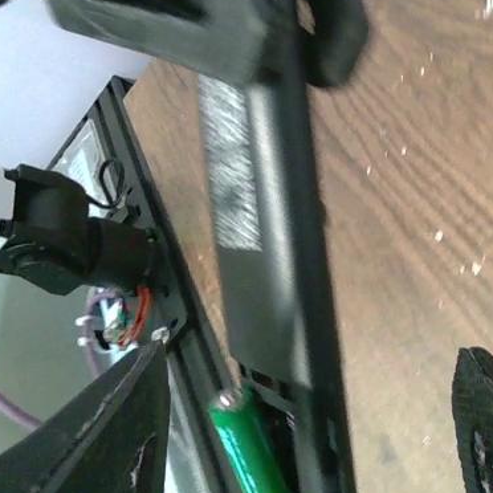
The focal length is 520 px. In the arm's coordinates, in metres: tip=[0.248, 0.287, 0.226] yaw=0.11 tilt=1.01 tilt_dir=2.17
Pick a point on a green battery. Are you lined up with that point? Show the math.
Green battery: pixel (233, 411)
Where the gripper would land if it went straight down: (352, 380)
Offset right in the image: about -0.028 m
Offset up in the image: about -0.006 m
Image right, in the arm's axes = (cos(yaw), sin(yaw)) = (cos(0.11), sin(0.11)) = (0.994, 0.110)
Image up, in the arm's axes = (-sin(yaw), cos(yaw)) = (-0.110, 0.994)
Move = offset right * image right + offset up * image up = -0.028 * (0.994, 0.110) + (-0.006) * (-0.110, 0.994) = (-0.027, -0.009) m
Goal = tip + move = (0.248, 0.287) + (-0.027, -0.009) = (0.221, 0.278) m
Distance to move = sqrt((-0.027)^2 + (-0.009)^2) = 0.028 m
Lined up (within 0.02 m)? 0.028 >= 0.02, so no
